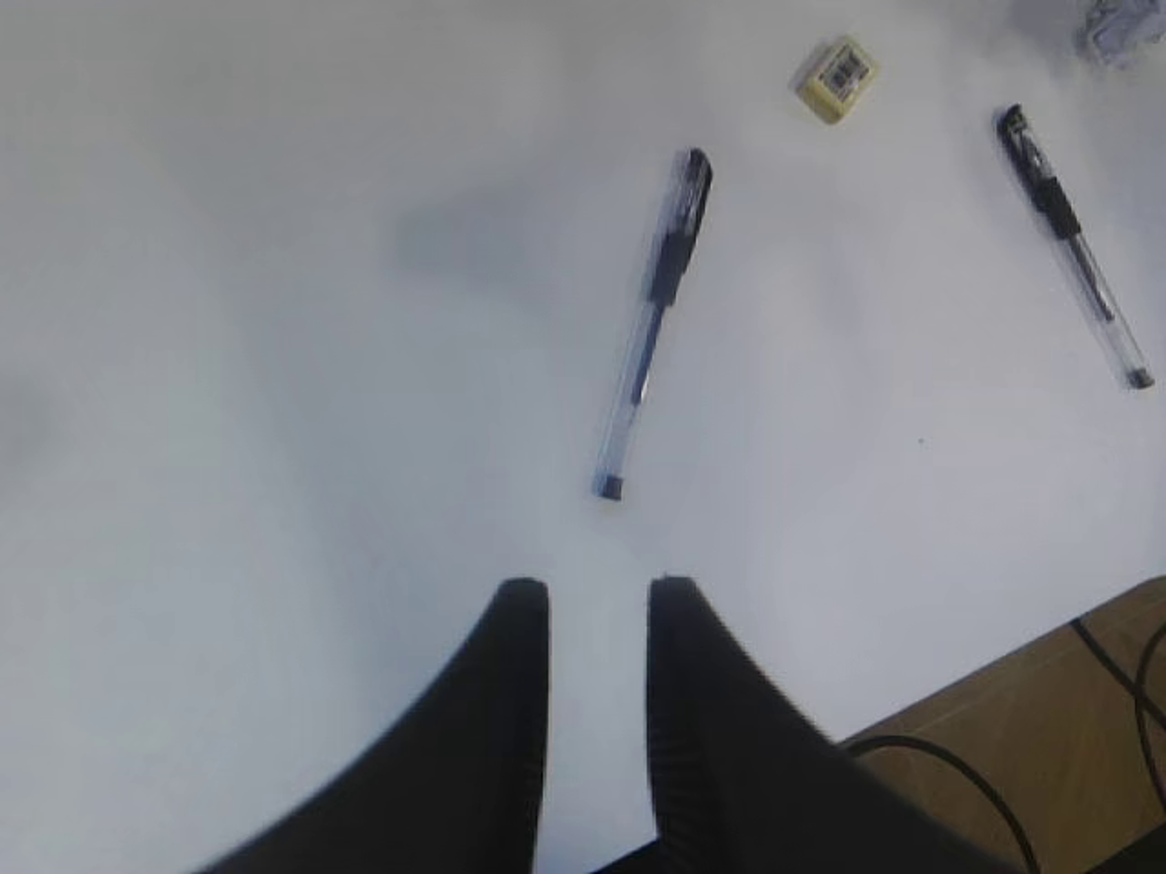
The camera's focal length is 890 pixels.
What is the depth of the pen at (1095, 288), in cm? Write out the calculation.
Actual size ~ 14.8 cm
Edges: (1004, 113), (1147, 387)
Size in the image = sqrt((1147 - 1004)**2 + (387 - 113)**2) = 309 px
Depth = focal length * actual size / size in the image = 890 * 14.8 / 309 = 42.6 cm
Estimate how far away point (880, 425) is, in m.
0.389
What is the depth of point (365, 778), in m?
0.074
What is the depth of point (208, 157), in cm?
31.2
